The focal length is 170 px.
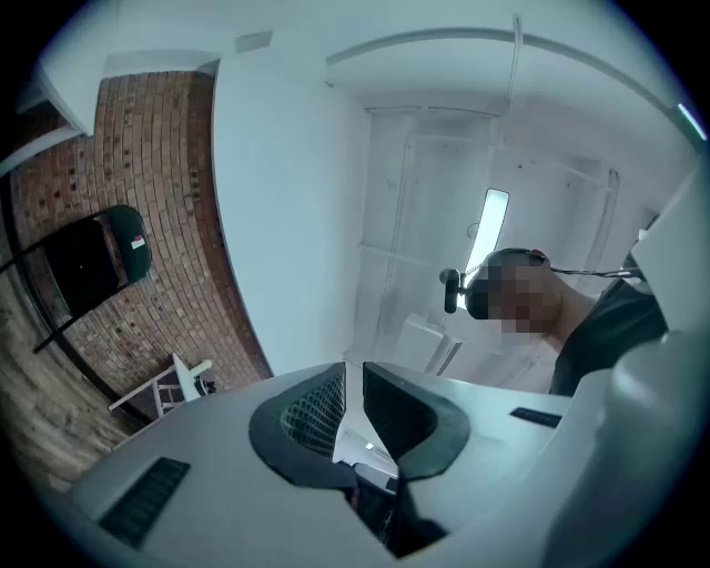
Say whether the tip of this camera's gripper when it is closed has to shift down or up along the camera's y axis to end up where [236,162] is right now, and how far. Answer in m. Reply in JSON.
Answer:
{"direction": "up", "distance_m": 0.764}

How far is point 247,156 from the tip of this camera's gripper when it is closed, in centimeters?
126.7

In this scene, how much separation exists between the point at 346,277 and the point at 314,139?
1626 mm

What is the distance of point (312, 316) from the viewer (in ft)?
6.265

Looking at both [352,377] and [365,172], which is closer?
[365,172]

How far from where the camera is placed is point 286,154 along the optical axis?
100.4 cm

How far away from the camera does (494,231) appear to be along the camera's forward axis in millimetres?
1186

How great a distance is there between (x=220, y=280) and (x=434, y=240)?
209.9 centimetres

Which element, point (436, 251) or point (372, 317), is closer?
point (436, 251)

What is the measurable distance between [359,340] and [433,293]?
1.684 metres

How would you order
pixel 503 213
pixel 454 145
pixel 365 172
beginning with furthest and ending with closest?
pixel 365 172
pixel 454 145
pixel 503 213

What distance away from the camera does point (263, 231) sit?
3.611 ft

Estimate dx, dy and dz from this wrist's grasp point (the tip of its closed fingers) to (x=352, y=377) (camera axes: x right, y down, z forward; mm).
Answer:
(-33, 2009, 3120)

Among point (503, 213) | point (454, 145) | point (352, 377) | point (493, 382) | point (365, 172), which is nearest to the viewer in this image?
point (503, 213)

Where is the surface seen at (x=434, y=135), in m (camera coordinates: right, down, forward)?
(0.860, -1.537, 1.349)

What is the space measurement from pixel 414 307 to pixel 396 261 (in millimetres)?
704

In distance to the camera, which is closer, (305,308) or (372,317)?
(305,308)

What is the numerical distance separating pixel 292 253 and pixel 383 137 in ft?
5.534

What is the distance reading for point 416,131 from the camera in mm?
1414

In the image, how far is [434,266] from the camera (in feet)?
6.167

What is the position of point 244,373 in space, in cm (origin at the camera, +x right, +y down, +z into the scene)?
(-113.6, 97.7, 143.6)

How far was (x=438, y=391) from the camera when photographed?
0.064m

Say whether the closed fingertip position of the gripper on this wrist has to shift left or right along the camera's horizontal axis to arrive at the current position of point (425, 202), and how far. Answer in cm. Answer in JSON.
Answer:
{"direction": "right", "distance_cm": 79.5}

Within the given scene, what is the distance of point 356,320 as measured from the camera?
290.6cm

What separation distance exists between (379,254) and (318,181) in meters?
1.212

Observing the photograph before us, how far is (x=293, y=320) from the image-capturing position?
5.437 feet

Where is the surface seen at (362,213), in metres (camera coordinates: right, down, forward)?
(0.112, -0.852, 2.054)
